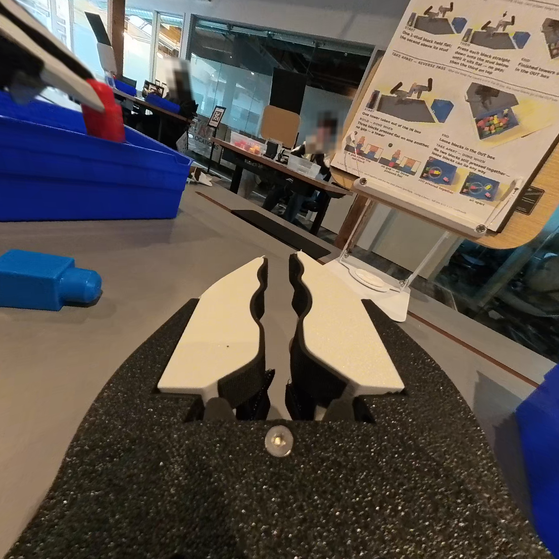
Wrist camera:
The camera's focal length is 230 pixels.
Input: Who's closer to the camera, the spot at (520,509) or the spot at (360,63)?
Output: the spot at (520,509)
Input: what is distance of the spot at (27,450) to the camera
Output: 11.2 centimeters
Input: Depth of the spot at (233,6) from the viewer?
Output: 393.1 centimeters
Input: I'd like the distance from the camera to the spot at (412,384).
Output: 6.2 centimeters
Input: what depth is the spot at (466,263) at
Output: 335.6 centimeters
